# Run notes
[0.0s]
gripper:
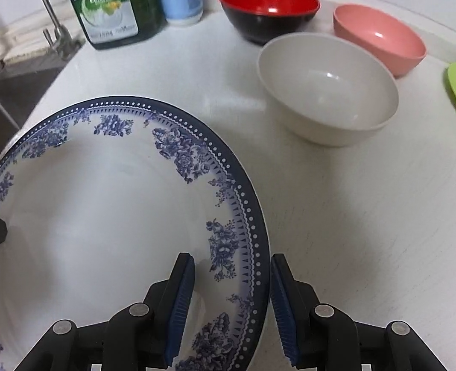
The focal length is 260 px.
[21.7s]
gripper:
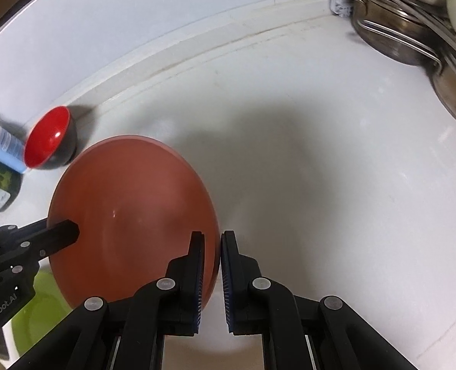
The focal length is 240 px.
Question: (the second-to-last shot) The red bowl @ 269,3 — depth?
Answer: 28.9 cm

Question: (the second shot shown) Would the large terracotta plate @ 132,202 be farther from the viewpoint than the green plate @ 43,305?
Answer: nope

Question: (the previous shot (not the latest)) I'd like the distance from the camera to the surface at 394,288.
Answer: 15.9 cm

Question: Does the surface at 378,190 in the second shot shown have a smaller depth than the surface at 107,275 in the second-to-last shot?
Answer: nope

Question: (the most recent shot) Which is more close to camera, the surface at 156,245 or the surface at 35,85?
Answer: the surface at 156,245

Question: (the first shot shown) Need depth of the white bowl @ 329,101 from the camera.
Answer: 24.5 cm

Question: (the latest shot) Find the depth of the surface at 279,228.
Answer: 24.8 cm

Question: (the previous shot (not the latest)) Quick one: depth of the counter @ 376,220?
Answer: 18.6 cm

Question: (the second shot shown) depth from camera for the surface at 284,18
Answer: 36.4 cm

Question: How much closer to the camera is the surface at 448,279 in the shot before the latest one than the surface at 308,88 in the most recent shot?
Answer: 15.7 cm

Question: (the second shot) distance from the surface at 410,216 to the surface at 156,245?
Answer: 27.7 cm

